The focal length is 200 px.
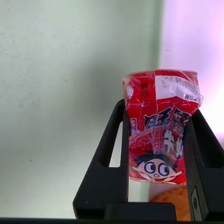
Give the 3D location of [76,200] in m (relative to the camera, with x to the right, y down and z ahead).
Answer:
(-0.011, 0.028, 0.065)

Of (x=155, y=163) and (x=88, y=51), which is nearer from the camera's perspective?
(x=155, y=163)

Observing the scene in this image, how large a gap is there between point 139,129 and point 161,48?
129mm

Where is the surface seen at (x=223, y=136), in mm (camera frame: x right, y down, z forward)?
(163, 36, 277)

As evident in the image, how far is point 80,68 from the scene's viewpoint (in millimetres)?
186

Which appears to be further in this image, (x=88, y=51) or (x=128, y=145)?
(x=88, y=51)

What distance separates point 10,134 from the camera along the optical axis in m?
0.18

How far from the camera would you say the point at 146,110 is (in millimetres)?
97

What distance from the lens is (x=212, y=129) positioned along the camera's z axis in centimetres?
26.6

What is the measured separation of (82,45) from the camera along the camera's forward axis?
0.598ft

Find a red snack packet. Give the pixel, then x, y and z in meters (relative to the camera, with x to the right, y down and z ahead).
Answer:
(161, 124), at (0.025, 0.006, 0.099)

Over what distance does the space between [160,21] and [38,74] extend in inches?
4.95

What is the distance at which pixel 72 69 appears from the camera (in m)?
0.18

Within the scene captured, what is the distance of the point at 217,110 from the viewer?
10.32 inches

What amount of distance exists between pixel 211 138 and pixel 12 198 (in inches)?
7.11

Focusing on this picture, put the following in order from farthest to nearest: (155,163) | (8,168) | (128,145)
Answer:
(8,168), (155,163), (128,145)

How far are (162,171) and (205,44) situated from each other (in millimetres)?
188

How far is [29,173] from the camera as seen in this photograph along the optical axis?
190 millimetres
